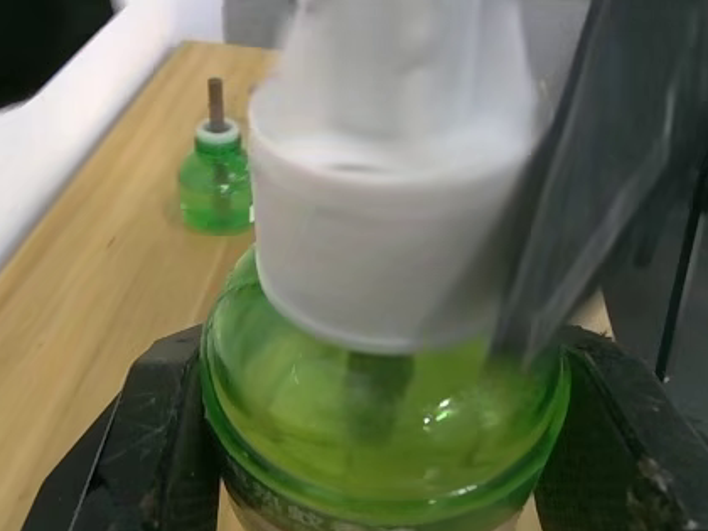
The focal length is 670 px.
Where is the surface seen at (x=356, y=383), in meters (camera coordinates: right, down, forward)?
(0.000, 0.011, 0.064)

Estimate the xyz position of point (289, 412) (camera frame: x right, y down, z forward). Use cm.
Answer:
(-0.7, 1.5, 6.6)

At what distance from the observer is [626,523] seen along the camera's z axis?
0.064 metres

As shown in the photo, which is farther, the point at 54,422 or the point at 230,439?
the point at 54,422

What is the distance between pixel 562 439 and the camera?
79mm

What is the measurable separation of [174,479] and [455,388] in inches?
1.13

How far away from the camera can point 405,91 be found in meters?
0.053

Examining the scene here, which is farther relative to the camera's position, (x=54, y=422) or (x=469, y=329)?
(x=54, y=422)

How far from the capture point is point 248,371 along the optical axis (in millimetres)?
69

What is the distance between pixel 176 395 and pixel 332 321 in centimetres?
2.1

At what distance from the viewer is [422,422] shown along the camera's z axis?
2.55 inches

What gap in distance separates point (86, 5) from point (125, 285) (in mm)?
231

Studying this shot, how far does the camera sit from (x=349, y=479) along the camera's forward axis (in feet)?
0.212

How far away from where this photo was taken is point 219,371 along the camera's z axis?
0.072 m

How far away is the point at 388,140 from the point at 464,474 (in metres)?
0.034

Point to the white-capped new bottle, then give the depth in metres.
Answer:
(383, 442), 0.064 metres

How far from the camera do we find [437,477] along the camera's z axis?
0.065 metres

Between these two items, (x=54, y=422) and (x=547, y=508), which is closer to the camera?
(x=547, y=508)
